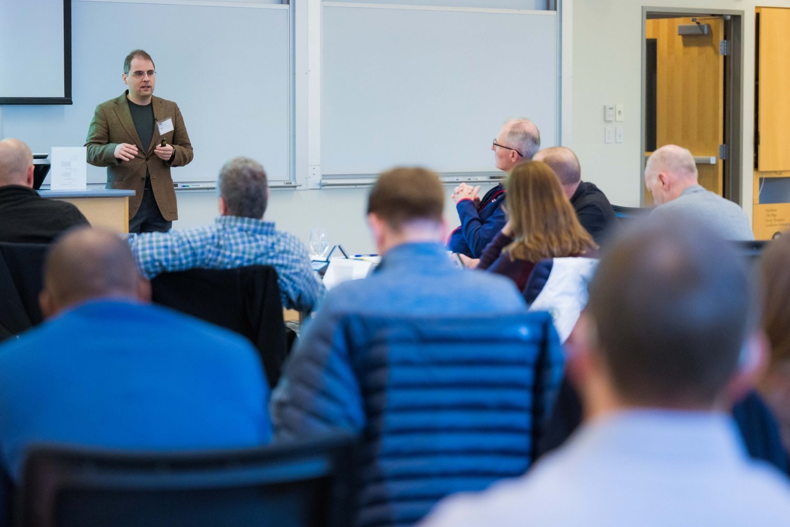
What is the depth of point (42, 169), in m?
9.180
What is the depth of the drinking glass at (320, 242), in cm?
807.8
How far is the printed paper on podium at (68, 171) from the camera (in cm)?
990.6
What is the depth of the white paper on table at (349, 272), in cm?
703.5
